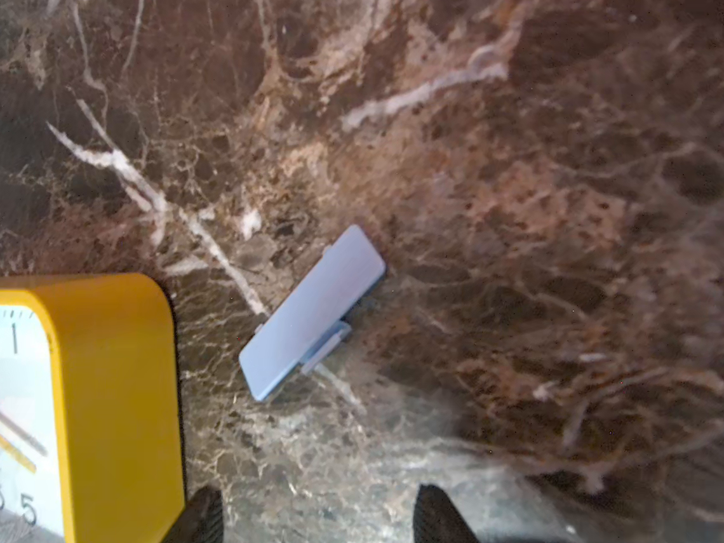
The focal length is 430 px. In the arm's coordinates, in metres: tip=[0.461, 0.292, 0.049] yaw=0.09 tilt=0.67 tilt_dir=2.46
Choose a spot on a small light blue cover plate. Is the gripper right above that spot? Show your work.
Small light blue cover plate: pixel (304, 324)
Going straight down, the gripper lands at: (368, 453)
Offset right in the image ≈ -0.018 m
Offset up in the image ≈ 0.034 m
Image right, in the arm's axes = (cos(yaw), sin(yaw)) = (cos(0.09), sin(0.09)) = (0.996, 0.090)
Image up, in the arm's axes = (-sin(yaw), cos(yaw)) = (-0.090, 0.996)
Move = offset right · image right + offset up · image up = -0.018 · (0.996, 0.090) + 0.034 · (-0.090, 0.996) = (-0.021, 0.032) m
Target = tip + move = (0.461, 0.292) + (-0.021, 0.032) = (0.440, 0.324) m
Length of the move = √((-0.021)² + 0.032²) = 0.038 m
Lined up (within 0.02 m)? 0.038 ≥ 0.02, so no
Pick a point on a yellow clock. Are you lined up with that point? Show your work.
Yellow clock: pixel (25, 371)
Going straight down, the gripper lands at: (368, 453)
Offset right in the image ≈ -0.116 m
Offset up in the image ≈ 0.014 m
Image right, in the arm's axes = (cos(yaw), sin(yaw)) = (cos(0.09), sin(0.09)) = (0.996, 0.090)
Image up, in the arm's axes = (-sin(yaw), cos(yaw)) = (-0.090, 0.996)
Move = offset right · image right + offset up · image up = -0.116 · (0.996, 0.090) + 0.014 · (-0.090, 0.996) = (-0.117, 0.004) m
Target = tip + move = (0.461, 0.292) + (-0.117, 0.004) = (0.344, 0.296) m
Length of the move = √((-0.117)² + 0.004²) = 0.117 m
Lined up (within 0.02 m)? 0.117 ≥ 0.02, so no
